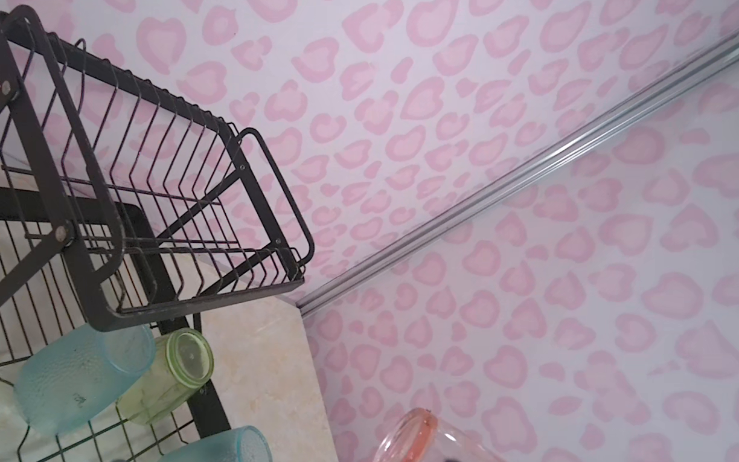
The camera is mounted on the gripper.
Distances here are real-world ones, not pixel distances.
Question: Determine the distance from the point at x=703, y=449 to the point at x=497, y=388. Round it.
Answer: ~26 cm

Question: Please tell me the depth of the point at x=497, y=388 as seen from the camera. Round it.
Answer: ~79 cm

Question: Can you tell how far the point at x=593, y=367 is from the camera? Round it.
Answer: ~74 cm

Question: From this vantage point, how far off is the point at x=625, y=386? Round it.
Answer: ~72 cm

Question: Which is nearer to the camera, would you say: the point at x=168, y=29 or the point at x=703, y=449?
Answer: The point at x=168, y=29

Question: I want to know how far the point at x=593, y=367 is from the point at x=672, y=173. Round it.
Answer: ~34 cm

